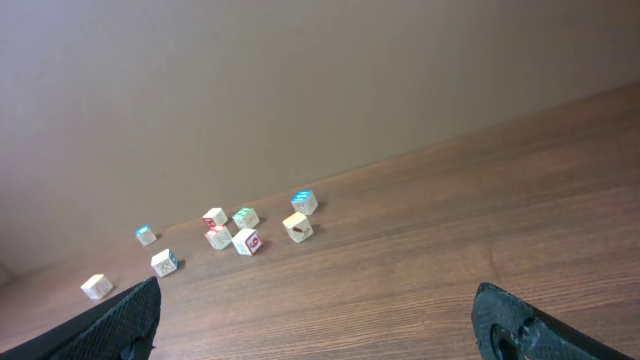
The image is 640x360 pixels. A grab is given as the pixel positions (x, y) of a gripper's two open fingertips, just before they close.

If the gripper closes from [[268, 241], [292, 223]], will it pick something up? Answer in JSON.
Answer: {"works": false, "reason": "misses"}

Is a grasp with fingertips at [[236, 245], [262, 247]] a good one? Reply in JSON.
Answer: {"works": true}

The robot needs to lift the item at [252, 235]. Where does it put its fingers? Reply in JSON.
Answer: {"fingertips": [[233, 256], [266, 236]]}

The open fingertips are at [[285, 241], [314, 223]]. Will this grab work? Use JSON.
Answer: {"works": true}

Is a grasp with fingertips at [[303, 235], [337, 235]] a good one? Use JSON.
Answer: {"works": false, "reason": "finger_hits_object"}

